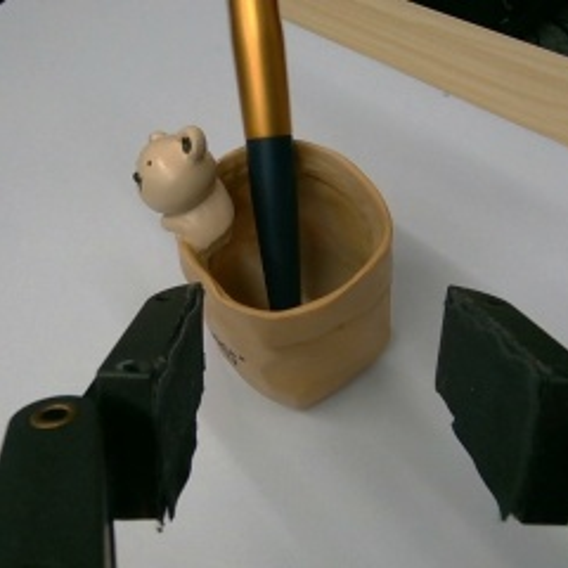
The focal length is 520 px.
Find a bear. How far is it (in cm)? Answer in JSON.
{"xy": [183, 192], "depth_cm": 15.9}
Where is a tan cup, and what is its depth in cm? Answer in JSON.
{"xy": [299, 349], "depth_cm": 16.7}
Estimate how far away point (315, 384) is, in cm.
19.3
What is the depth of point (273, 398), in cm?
20.7
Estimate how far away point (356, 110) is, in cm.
30.8
